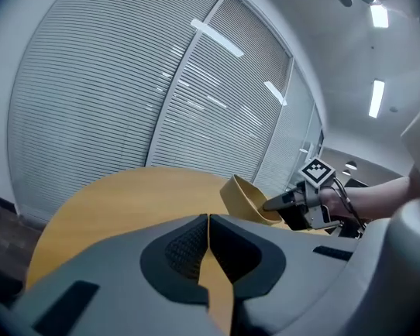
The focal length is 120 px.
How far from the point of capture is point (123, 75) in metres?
0.46

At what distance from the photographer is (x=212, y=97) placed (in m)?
0.78

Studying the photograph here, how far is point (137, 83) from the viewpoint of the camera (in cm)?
52.0

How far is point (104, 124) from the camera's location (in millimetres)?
514

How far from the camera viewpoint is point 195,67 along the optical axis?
25.09 inches

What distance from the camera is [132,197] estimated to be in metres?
0.30

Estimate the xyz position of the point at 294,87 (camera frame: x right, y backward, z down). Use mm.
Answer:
(1218, -1253, -1138)

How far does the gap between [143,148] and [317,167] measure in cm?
84.4

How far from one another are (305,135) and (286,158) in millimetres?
808

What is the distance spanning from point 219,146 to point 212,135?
0.393 ft

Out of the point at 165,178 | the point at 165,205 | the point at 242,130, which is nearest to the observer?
the point at 165,205

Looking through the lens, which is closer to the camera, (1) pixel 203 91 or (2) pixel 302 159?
(1) pixel 203 91

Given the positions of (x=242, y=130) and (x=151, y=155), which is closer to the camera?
(x=151, y=155)

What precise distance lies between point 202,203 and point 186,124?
1.889 ft

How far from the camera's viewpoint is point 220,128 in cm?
91.8

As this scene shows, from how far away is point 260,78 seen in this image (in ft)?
3.02

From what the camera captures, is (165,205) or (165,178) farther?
(165,178)

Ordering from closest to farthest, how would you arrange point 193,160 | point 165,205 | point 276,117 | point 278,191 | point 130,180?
1. point 165,205
2. point 130,180
3. point 193,160
4. point 276,117
5. point 278,191

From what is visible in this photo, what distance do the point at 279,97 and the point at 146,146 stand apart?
150.2cm

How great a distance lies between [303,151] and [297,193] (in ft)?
8.58

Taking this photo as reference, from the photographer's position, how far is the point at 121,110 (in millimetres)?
538

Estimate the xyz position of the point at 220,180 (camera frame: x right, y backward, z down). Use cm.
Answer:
(7.7, -79.8, 8.3)

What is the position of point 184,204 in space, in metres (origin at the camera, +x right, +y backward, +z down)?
(-0.085, -0.372, 0.122)
